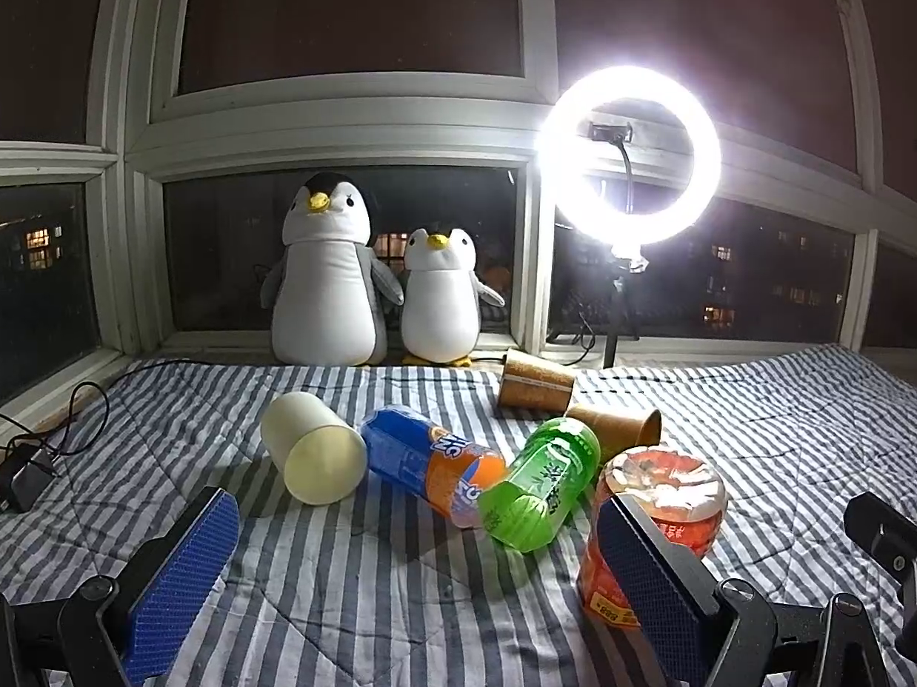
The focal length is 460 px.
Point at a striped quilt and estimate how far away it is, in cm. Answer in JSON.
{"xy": [369, 642], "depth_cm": 23.6}
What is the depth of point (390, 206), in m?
0.733
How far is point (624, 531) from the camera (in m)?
0.094
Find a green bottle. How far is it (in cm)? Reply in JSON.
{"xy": [525, 508], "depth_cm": 30.0}
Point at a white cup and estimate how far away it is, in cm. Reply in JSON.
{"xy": [319, 454], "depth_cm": 35.6}
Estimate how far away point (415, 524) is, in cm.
34.9
